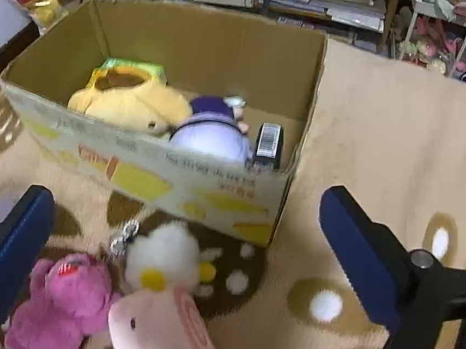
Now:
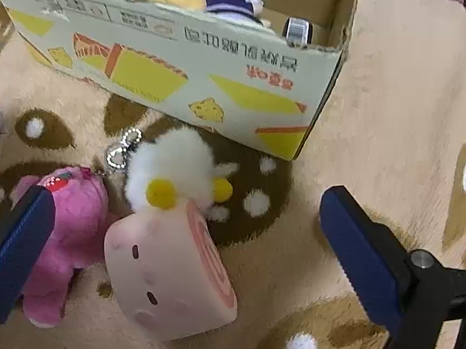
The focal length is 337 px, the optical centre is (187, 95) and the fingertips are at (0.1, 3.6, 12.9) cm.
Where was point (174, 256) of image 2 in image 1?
[163, 328]
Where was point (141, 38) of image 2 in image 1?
[133, 156]
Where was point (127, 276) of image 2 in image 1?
[126, 342]
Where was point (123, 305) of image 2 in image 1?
out of view
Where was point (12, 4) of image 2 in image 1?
[22, 112]
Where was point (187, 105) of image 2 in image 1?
[176, 204]
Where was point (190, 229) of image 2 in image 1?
[176, 307]
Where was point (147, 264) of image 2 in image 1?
[142, 333]
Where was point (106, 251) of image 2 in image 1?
[109, 322]
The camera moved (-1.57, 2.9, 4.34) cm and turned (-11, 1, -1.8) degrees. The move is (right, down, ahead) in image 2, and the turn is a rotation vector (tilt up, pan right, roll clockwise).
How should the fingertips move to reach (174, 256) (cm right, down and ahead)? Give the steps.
Match in image 1: (163, 328)
Lens distortion: too large to triangulate
Estimated depth ≈ 15.3 cm
Right of the camera ≈ -0.7 cm
Down from the camera ≈ 8.0 cm
From the fingertips = (right, down, depth) - fingertips = (-0.7, 8.0, 15.3) - (0.1, 3.6, 12.9) = (-0.8, 4.4, 2.4) cm
Between the fingers? no
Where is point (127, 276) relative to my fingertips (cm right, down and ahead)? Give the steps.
Match in image 1: (126, 342)
Lens distortion: too large to triangulate
Estimated depth ≈ 15.4 cm
Right of the camera ≈ -3.1 cm
Down from the camera ≈ 9.4 cm
From the fingertips = (right, down, depth) - fingertips = (-3.1, 9.4, 15.4) - (0.1, 3.6, 12.9) = (-3.2, 5.8, 2.5) cm
Between the fingers? no
